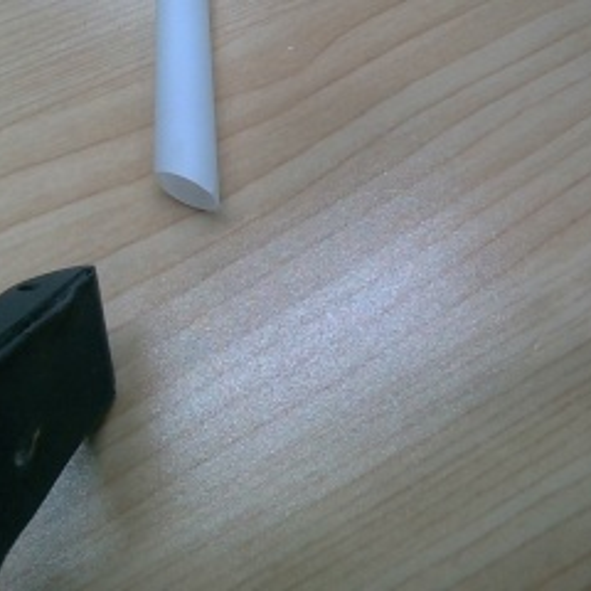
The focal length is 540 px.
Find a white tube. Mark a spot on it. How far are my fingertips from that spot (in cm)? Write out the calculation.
Where the fingertips would meet: at (384, 305), depth ≈ 11.2 cm
White tube: at (185, 134), depth ≈ 10.5 cm
Ahead = object depth - fingertip depth = 10.5 - 11.2 = -0.7 cm
Right of the fingertips ≈ -4.0 cm
Down from the fingertips ≈ -3.4 cm
Total distance = √(ahead² + right² + down²) = √((-0.7)² + (-4.0)² + (-3.4)²) = 5.3 cm
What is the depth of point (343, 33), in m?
0.13
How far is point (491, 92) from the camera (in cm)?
12.3
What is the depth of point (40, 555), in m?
0.09
